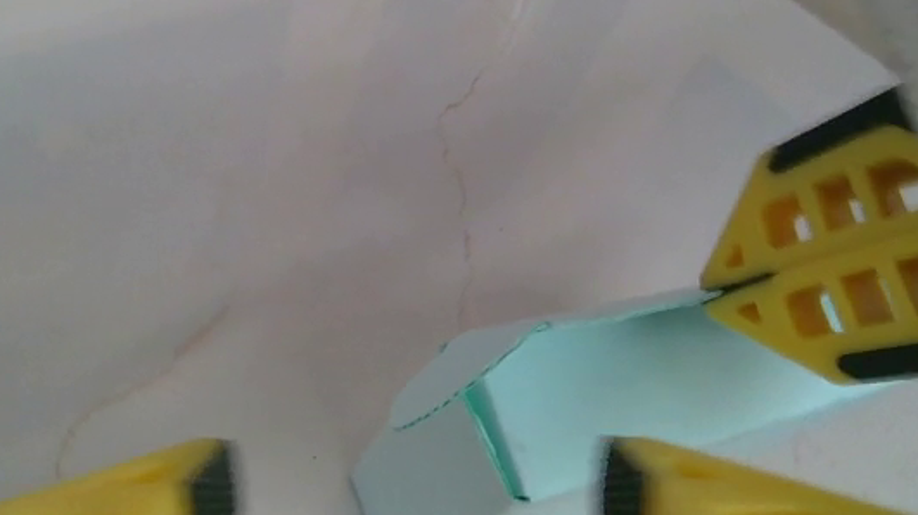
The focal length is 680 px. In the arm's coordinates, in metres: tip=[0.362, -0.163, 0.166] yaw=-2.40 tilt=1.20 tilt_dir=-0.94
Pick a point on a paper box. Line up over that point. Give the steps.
Paper box: at (478, 470)
Spot straight below the gripper: below the picture
Error right in the picture: about 0.032 m
Error up in the picture: about 0.028 m
Picture right, in the arm's axes = (cos(yaw), sin(yaw)) = (cos(-2.40), sin(-2.40)) = (-0.737, -0.675)
Picture up, in the arm's axes = (-sin(yaw), cos(yaw)) = (0.675, -0.737)
Move = error right * picture right + error up * picture up = 0.032 * (-0.737, -0.675) + 0.028 * (0.675, -0.737) = (-0.005, -0.042) m
Goal = tip + move = (0.362, -0.163) + (-0.005, -0.042) = (0.357, -0.205) m
Distance to move = sqrt((-0.005)^2 + (-0.042)^2) = 0.042 m
Lined up to begin with (within 0.02 m)? 0.042 >= 0.02, so no
